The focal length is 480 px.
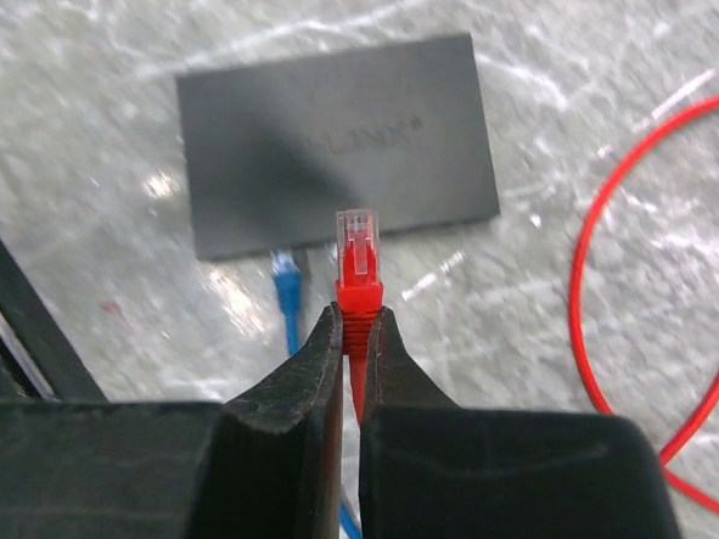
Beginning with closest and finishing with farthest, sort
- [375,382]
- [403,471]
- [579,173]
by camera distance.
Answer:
1. [403,471]
2. [375,382]
3. [579,173]

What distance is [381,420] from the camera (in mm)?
34

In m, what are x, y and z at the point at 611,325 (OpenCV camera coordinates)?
(0.141, 0.031, 0.262)

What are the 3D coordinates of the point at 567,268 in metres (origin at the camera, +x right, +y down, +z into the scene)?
(0.117, -0.001, 0.264)

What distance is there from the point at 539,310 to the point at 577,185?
0.075 metres

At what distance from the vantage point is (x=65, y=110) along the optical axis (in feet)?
0.928

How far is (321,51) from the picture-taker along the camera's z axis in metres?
0.277

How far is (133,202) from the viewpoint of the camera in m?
0.278

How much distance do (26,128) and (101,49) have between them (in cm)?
6.4

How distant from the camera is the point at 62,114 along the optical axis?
28.3cm

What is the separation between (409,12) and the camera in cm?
27.6

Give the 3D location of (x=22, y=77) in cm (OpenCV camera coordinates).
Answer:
(-19.9, -11.4, 28.5)

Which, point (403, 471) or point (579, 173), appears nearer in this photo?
point (403, 471)

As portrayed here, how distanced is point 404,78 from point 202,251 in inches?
5.44

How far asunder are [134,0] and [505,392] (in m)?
0.314

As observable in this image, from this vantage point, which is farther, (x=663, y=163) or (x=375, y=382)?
(x=663, y=163)

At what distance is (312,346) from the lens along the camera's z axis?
0.110 m

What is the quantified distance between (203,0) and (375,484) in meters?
0.318

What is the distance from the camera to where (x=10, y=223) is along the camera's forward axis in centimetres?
28.1

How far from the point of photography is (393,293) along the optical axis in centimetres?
26.9

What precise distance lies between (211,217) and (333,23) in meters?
0.135

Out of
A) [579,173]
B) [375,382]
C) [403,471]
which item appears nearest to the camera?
[403,471]
